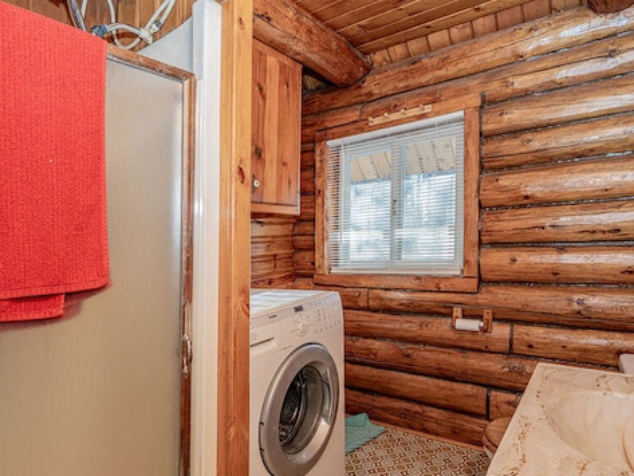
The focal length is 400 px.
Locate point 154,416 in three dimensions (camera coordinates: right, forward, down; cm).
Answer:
(-46, 110, 50)

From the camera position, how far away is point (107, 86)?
1.00 metres

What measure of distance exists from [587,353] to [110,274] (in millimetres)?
2326

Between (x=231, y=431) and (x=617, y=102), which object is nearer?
(x=231, y=431)

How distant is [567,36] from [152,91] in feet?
7.32

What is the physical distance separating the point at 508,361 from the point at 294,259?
162 centimetres

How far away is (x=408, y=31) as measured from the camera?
8.33 ft

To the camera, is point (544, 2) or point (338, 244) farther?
point (338, 244)

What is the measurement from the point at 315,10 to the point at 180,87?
1489 millimetres

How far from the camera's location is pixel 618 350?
2.10m

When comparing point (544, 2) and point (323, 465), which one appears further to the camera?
point (544, 2)

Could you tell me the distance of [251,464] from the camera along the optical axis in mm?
1384

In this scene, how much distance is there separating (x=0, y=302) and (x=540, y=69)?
2629mm

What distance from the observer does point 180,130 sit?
3.77 feet

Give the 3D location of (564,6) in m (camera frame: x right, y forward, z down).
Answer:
(1.32, 2.24, -1.24)

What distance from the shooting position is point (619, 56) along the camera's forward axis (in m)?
2.11

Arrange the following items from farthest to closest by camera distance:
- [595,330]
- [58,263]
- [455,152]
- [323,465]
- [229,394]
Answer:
[455,152]
[595,330]
[323,465]
[229,394]
[58,263]

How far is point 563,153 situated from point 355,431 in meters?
2.06

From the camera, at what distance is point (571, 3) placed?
222 centimetres

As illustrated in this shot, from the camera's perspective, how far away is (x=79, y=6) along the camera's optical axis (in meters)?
1.67

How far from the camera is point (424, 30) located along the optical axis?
2522 millimetres

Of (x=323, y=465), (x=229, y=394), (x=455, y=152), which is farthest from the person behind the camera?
(x=455, y=152)

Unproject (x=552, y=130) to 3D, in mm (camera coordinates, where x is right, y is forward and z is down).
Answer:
(1274, 2260, -579)
